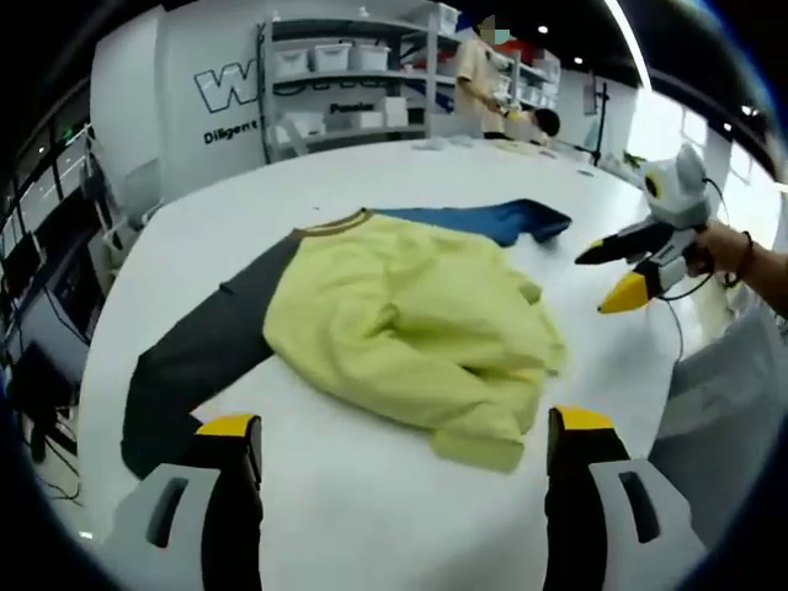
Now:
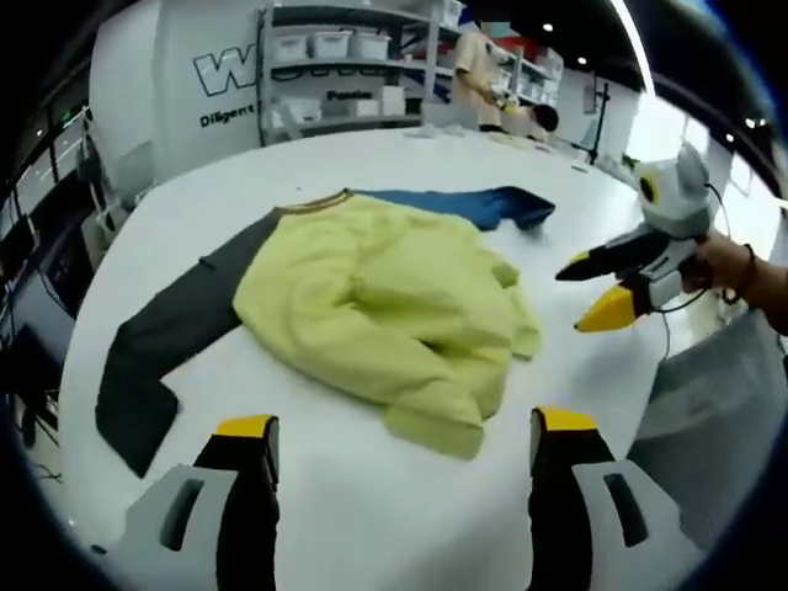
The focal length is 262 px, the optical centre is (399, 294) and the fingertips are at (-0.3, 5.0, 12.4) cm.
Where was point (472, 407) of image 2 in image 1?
[514, 426]
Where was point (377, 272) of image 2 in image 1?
[411, 299]
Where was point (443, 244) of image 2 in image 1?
[472, 266]
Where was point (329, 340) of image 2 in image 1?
[377, 372]
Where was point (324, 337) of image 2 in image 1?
[372, 369]
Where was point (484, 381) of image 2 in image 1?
[524, 401]
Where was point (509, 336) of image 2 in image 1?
[543, 357]
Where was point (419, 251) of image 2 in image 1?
[450, 276]
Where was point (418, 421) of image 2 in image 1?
[463, 442]
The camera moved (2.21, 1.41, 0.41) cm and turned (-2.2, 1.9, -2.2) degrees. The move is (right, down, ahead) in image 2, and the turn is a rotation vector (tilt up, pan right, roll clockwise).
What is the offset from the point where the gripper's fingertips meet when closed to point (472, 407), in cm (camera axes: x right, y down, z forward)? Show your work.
Same point in image 1: (514, 426)
Lens distortion: too large to triangulate
Estimated depth ≈ 14.7 cm
Right of the camera ≈ 4.6 cm
Down from the camera ≈ 7.0 cm
Offset = (right, down, depth) - fingertips = (4.6, 7.0, 14.7) - (-0.3, 5.0, 12.4) = (4.9, 2.0, 2.3) cm
Would the fingertips close on that exact spot? no
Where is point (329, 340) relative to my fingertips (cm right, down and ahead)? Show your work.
Same point in image 1: (377, 372)
Lens distortion: small
Without the rotation = (377, 372) rotated by (2.2, -1.9, 2.2) degrees = (366, 360)
Parallax in x = 366 - 329 = 37 px
Pixels from centre = 366 - 399 = -33 px
Depth = (focal length × move right - pixels from centre × move ahead) / parallax = (262 × 2.21 - (-33) × 0.41) / 37 = (579.02 - (-13.53)) / 37 = 592.55 / 37 = 16.0 cm
Right of the camera ≈ -4.4 cm
Down from the camera ≈ 2.9 cm
Offset = (right, down, depth) - fingertips = (-4.4, 2.9, 16.0) - (-0.3, 5.0, 12.4) = (-4.1, -2.1, 3.6) cm
Would the fingertips close on that exact spot? no
